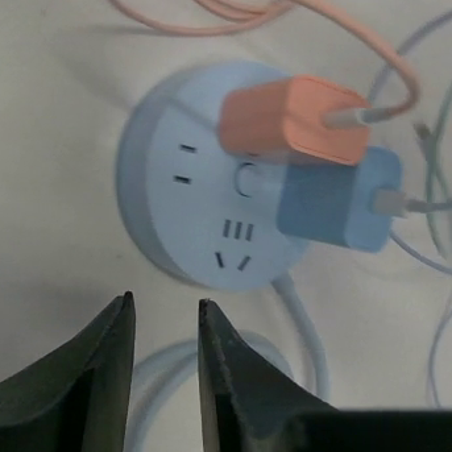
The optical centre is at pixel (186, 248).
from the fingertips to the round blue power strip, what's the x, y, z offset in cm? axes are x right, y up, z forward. (1.1, 3.6, 6.6)
